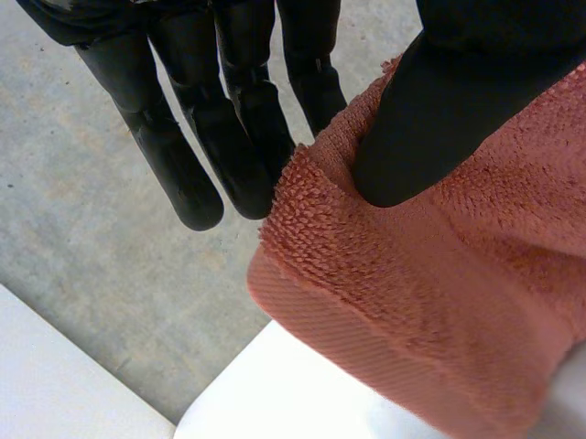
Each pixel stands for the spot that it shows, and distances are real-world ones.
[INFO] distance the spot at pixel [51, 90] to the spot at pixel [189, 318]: 0.44 m
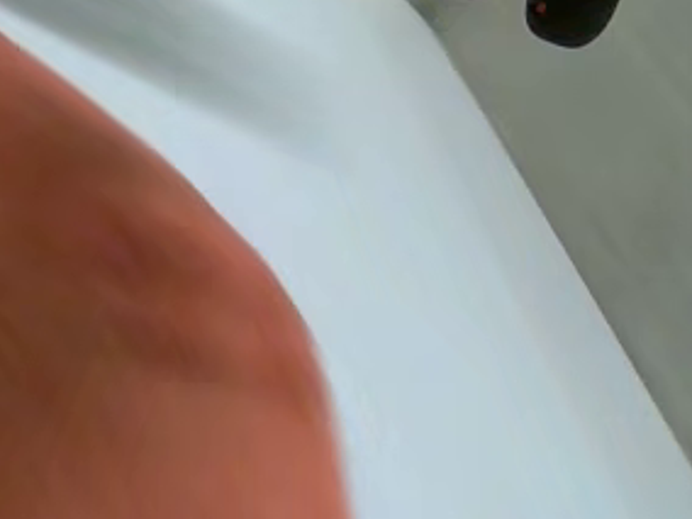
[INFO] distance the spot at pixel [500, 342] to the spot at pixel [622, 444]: 0.12 m
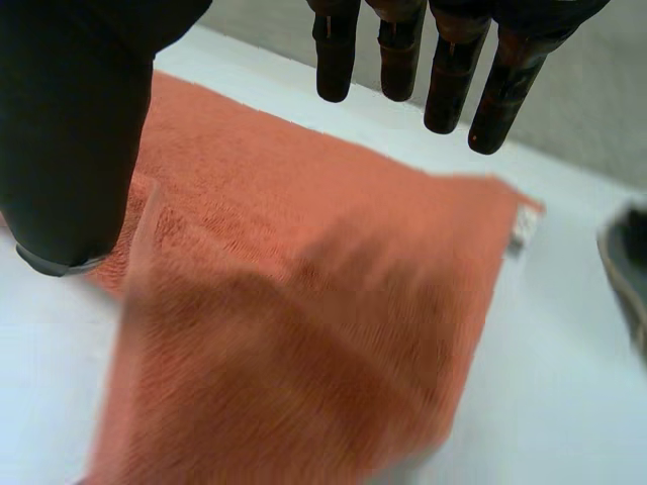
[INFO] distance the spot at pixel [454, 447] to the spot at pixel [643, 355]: 0.17 m
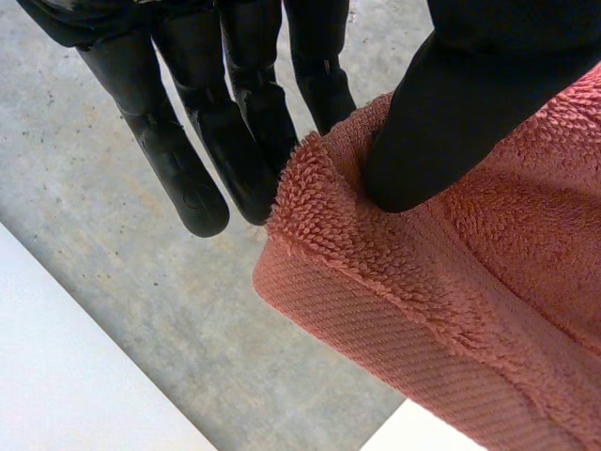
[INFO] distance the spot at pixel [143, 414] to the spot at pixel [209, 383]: 0.13 m
